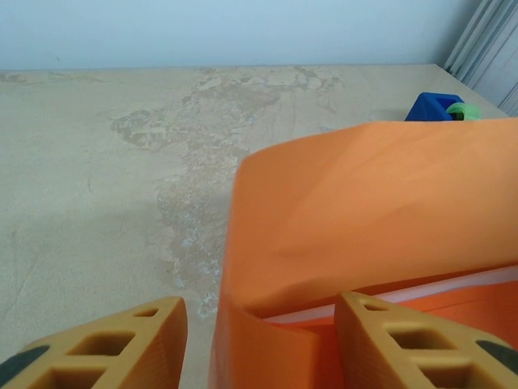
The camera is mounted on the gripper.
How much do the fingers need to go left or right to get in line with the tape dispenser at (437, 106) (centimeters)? Right by 22.7 centimeters
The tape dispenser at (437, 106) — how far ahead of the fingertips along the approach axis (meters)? 0.336 meters
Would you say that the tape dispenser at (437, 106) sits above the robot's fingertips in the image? Yes
